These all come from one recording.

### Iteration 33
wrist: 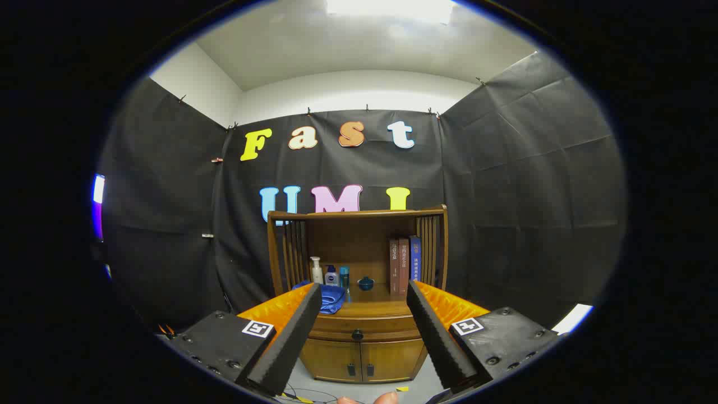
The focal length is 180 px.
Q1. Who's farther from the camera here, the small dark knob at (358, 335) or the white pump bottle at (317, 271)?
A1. the white pump bottle


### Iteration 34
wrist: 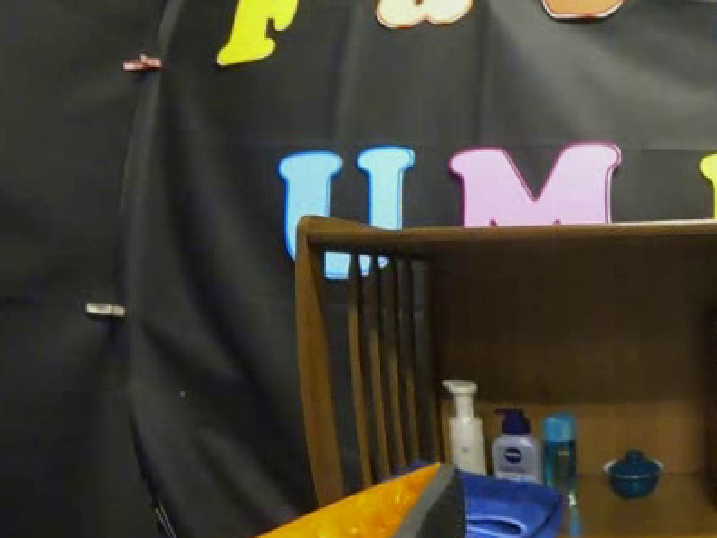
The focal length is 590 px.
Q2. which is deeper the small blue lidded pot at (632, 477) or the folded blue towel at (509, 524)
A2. the small blue lidded pot


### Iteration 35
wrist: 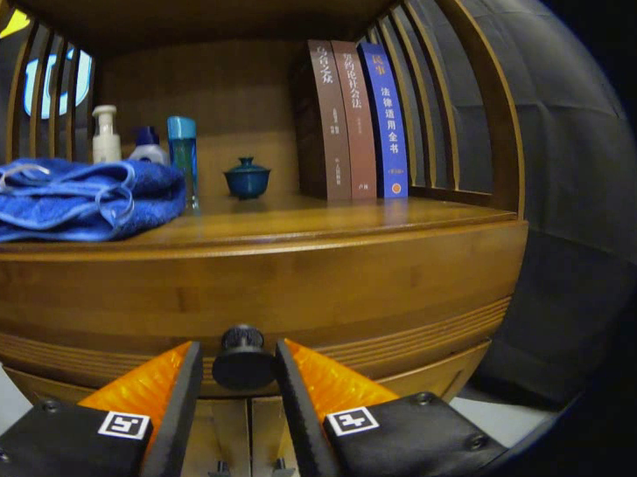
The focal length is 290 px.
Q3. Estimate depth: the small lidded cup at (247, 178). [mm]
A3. 377 millimetres

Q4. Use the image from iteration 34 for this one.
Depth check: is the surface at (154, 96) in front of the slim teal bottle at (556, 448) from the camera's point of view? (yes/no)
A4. no


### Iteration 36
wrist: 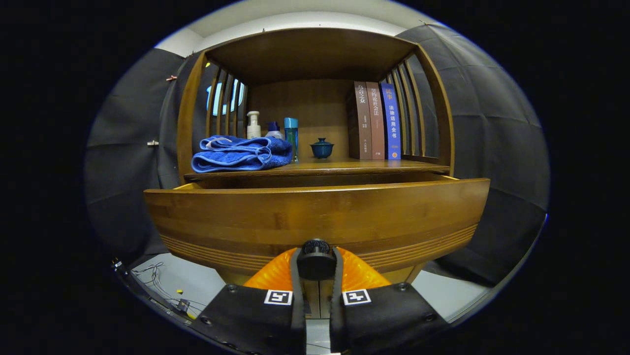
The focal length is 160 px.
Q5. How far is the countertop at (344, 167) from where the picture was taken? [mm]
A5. 255 millimetres

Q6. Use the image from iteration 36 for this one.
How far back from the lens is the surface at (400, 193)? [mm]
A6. 162 millimetres


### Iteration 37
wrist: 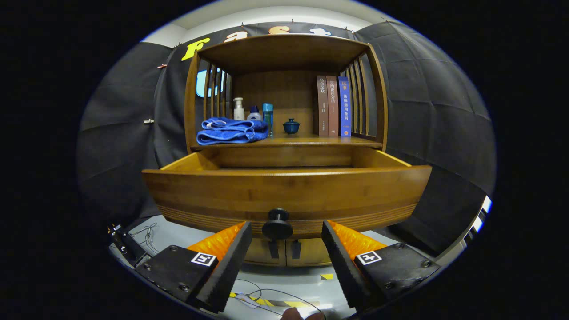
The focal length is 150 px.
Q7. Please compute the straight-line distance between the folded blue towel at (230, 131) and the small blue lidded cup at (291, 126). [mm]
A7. 261 millimetres

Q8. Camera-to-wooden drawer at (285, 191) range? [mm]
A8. 181 millimetres

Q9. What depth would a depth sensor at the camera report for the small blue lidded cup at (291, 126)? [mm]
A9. 538 millimetres

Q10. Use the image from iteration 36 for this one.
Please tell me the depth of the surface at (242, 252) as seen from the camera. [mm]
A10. 173 millimetres


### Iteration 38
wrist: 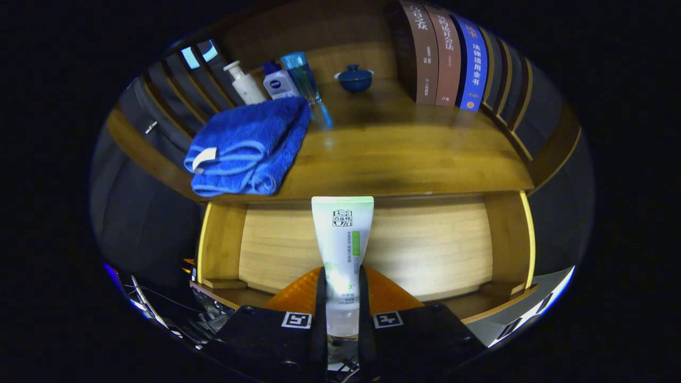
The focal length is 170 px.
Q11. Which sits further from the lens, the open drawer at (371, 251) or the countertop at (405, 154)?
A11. the open drawer

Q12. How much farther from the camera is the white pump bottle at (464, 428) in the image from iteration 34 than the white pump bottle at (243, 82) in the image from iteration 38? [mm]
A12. 497 millimetres

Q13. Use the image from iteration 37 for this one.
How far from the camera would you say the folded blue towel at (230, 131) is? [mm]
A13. 343 millimetres

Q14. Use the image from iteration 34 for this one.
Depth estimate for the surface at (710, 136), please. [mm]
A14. 954 millimetres

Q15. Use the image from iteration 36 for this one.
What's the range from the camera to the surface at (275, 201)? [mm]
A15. 163 millimetres

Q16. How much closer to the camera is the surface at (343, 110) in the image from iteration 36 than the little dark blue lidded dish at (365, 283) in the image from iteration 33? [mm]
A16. 186 millimetres

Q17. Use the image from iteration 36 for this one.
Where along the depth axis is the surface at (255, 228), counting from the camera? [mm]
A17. 167 millimetres

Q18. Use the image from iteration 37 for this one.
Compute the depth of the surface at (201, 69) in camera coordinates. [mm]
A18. 743 millimetres

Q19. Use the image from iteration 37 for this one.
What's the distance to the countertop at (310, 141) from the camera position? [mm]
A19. 356 millimetres

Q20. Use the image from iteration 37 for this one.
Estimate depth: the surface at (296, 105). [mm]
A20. 613 millimetres

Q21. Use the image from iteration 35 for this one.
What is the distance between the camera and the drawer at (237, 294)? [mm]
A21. 163 millimetres

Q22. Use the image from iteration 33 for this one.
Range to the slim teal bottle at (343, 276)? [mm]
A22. 704 millimetres

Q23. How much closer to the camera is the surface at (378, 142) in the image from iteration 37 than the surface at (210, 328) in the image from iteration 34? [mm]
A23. 1050 millimetres

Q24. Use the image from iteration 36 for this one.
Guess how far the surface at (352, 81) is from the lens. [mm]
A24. 506 millimetres

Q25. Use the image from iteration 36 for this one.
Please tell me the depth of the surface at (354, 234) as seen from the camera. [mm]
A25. 170 millimetres

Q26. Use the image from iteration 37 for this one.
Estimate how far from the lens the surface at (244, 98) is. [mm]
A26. 605 millimetres

